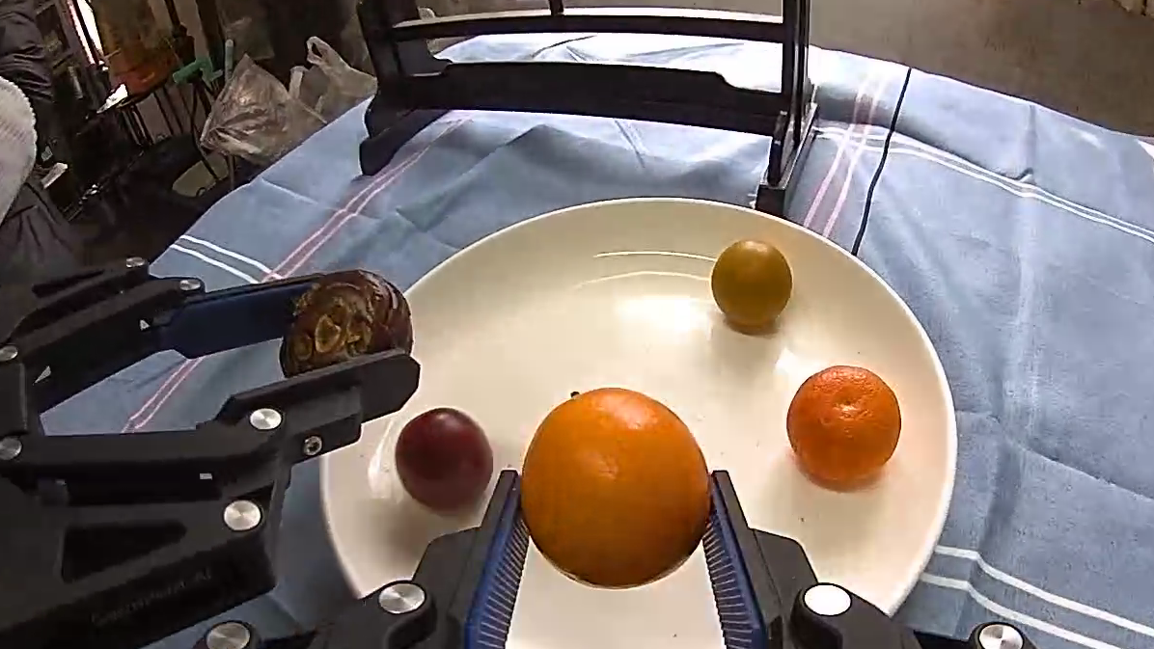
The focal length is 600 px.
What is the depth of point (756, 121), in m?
0.374
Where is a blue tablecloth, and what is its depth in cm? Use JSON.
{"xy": [1095, 356], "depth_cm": 24.4}
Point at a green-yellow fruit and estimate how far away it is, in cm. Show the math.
Position in the image: (751, 283)
Opposite edges: (710, 287), (793, 287)
Span in pixels = 793 − 710 = 83 px
True span ≈ 3.8 cm
Depth = focal length × true span ÷ span in pixels = 600 × 3.8 ÷ 83 = 27.5 cm
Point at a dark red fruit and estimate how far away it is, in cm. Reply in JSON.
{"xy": [445, 457], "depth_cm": 20.9}
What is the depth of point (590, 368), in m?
0.276
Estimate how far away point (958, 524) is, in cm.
19.9
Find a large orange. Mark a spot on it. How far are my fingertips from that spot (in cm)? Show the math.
Where the fingertips would meet: at (621, 501), depth ≈ 12.9 cm
Large orange: at (615, 486), depth ≈ 10.2 cm
Forward = object depth − fingertip depth = 10.2 − 12.9 = -2.7 cm
Right of the fingertips ≈ -0.1 cm
Down from the fingertips ≈ -1.1 cm
Straight-line distance = √(forward² + right² + down²) = √((-2.7)² + (-0.1)² + (-1.1)²) = 2.9 cm
